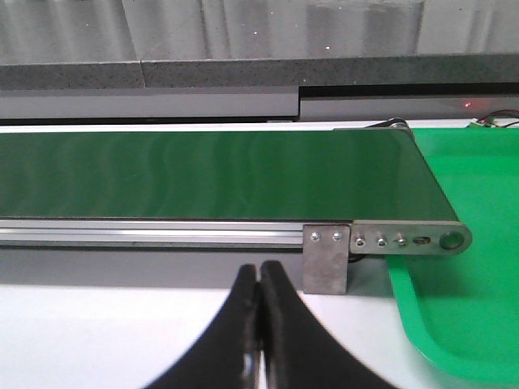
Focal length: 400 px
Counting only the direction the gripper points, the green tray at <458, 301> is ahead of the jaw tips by 0.154m.
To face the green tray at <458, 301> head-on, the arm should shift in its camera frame down.
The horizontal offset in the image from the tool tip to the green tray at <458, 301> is 0.146m right.
